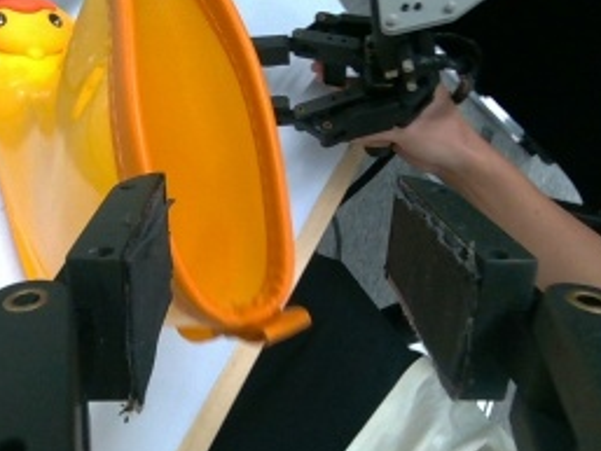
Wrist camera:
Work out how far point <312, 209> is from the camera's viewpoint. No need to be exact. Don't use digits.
Four hundred six millimetres.
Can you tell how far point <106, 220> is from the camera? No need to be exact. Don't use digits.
Eighty-four millimetres.
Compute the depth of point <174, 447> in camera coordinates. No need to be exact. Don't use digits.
Three hundred one millimetres.
